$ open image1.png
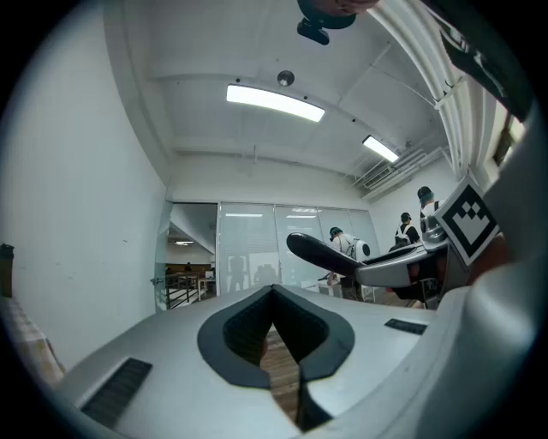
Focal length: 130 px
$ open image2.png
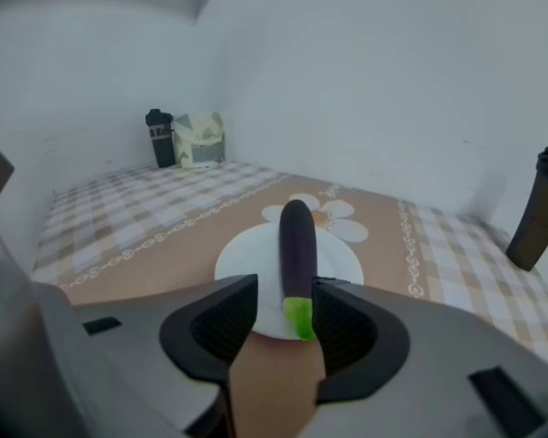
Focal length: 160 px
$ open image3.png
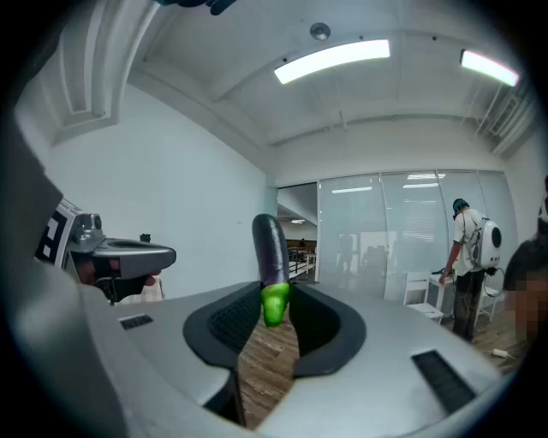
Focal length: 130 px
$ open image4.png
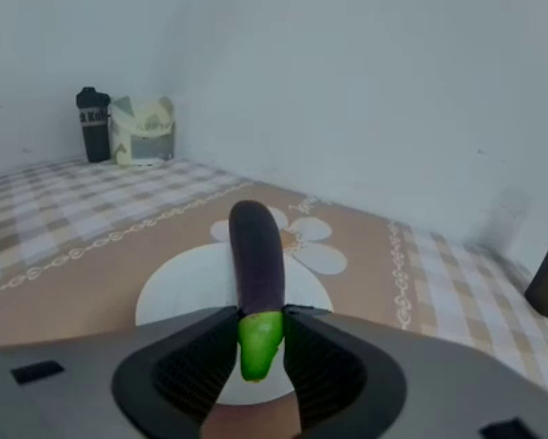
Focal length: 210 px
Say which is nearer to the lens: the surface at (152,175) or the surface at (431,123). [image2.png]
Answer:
The surface at (431,123)
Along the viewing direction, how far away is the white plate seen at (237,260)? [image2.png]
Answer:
0.18 metres
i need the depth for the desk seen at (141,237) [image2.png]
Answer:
0.22 metres
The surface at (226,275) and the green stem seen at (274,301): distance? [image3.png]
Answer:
1.91 metres
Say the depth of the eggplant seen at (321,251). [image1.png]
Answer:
0.20 metres
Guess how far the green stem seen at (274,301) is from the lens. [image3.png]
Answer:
0.10 metres
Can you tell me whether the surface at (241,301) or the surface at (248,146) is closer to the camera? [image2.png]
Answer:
The surface at (241,301)
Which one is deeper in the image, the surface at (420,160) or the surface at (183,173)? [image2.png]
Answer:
The surface at (183,173)
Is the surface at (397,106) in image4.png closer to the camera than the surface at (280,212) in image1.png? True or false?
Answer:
True
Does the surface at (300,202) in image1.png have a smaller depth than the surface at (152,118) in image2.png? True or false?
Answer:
False
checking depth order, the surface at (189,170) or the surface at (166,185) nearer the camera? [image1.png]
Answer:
The surface at (166,185)
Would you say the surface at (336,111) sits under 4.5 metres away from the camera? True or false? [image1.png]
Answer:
True
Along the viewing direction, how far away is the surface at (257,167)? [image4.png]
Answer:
0.57 metres
